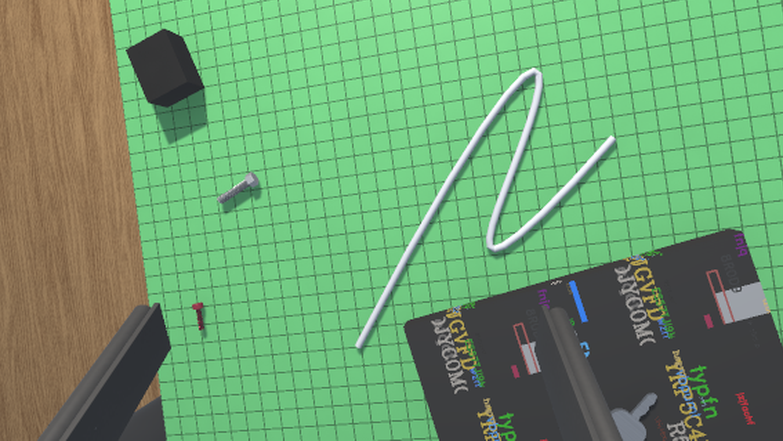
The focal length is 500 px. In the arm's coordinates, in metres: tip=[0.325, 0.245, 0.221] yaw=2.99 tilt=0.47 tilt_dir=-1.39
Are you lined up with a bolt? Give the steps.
Bolt: at (238, 188)
Where the gripper would land: (446, 227)
Gap right in the picture ~ -0.152 m
Gap up in the picture ~ 0.026 m
Picture right, in the arm's axes = (cos(yaw), sin(yaw)) = (cos(2.99), sin(2.99)) = (-0.989, 0.151)
Picture up, in the arm's axes = (-sin(yaw), cos(yaw)) = (-0.151, -0.989)
Move = gap right * picture right + gap up * picture up = -0.152 * (-0.989, 0.151) + 0.026 * (-0.151, -0.989) = (0.146, -0.049) m
Goal = tip + move = (0.325, 0.245) + (0.146, -0.049) = (0.471, 0.196) m
Length of the move = sqrt(0.146**2 + (-0.049)**2) = 0.154 m
Lined up (within 0.02 m)? 0.154 >= 0.02, so no
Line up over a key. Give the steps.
Key: at (631, 419)
Where the gripper would land: (446, 227)
Gap right in the picture ~ 0.118 m
Gap up in the picture ~ -0.115 m
Picture right, in the arm's axes = (cos(yaw), sin(yaw)) = (cos(2.99), sin(2.99)) = (-0.989, 0.151)
Picture up, in the arm's axes = (-sin(yaw), cos(yaw)) = (-0.151, -0.989)
Move = gap right * picture right + gap up * picture up = 0.118 * (-0.989, 0.151) + (-0.115) * (-0.151, -0.989) = (-0.099, 0.132) m
Goal = tip + move = (0.325, 0.245) + (-0.099, 0.132) = (0.226, 0.377) m
Length of the move = sqrt((-0.099)**2 + 0.132**2) = 0.165 m
Lined up already (within 0.02 m)? 0.165 >= 0.02, so no
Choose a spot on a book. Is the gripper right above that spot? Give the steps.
Book: at (633, 343)
Where the gripper would land: (446, 227)
Gap right in the picture ~ 0.119 m
Gap up in the picture ~ -0.068 m
Picture right, in the arm's axes = (cos(yaw), sin(yaw)) = (cos(2.99), sin(2.99)) = (-0.989, 0.151)
Picture up, in the arm's axes = (-sin(yaw), cos(yaw)) = (-0.151, -0.989)
Move = gap right * picture right + gap up * picture up = 0.119 * (-0.989, 0.151) + (-0.068) * (-0.151, -0.989) = (-0.107, 0.085) m
Goal = tip + move = (0.325, 0.245) + (-0.107, 0.085) = (0.218, 0.330) m
Length of the move = sqrt((-0.107)**2 + 0.085**2) = 0.137 m
Lined up (within 0.02 m)? 0.137 >= 0.02, so no
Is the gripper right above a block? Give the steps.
Block: at (165, 68)
Where the gripper would land: (446, 227)
Gap right in the picture ~ -0.200 m
Gap up in the picture ~ 0.112 m
Picture right, in the arm's axes = (cos(yaw), sin(yaw)) = (cos(2.99), sin(2.99)) = (-0.989, 0.151)
Picture up, in the arm's axes = (-sin(yaw), cos(yaw)) = (-0.151, -0.989)
Move = gap right * picture right + gap up * picture up = -0.200 * (-0.989, 0.151) + 0.112 * (-0.151, -0.989) = (0.181, -0.141) m
Goal = tip + move = (0.325, 0.245) + (0.181, -0.141) = (0.506, 0.104) m
Length of the move = sqrt(0.181**2 + (-0.141)**2) = 0.229 m
Lined up (within 0.02 m)? 0.229 >= 0.02, so no
